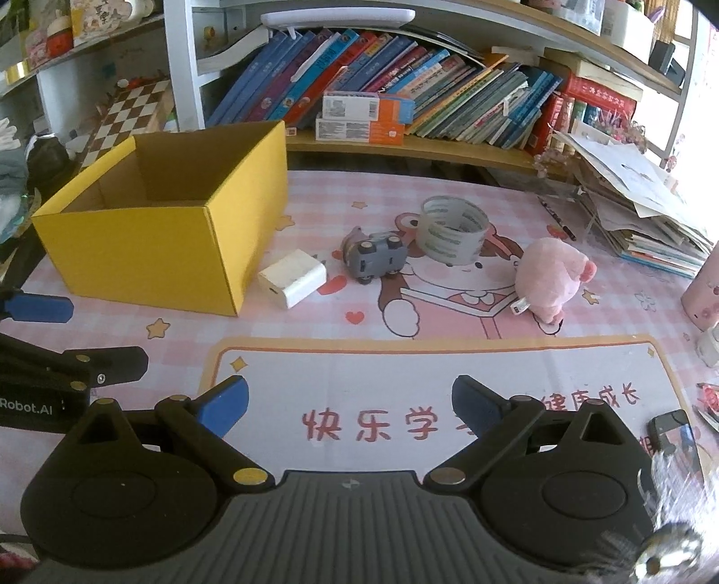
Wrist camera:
the grey toy car depth from viewpoint (cm) ... 32.3
foreground pick, the white charger block vs the open yellow cardboard box ... open yellow cardboard box
the grey toy car aperture needed (cm) ... 6.6
width of the white charger block (cm) ... 5.4
distant one of the pink plush pig, the bookshelf ... bookshelf
